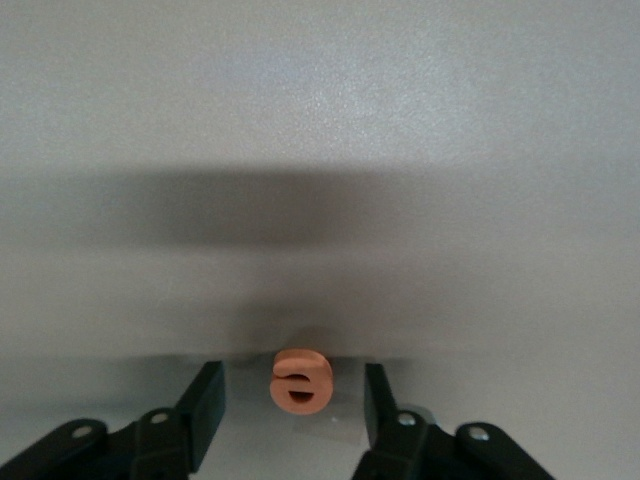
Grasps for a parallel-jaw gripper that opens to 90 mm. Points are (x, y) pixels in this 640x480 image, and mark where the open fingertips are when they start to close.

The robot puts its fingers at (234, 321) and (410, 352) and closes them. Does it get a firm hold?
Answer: No

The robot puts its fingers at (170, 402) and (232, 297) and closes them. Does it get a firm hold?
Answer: No

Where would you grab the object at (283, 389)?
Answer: [[244, 374], [358, 382]]

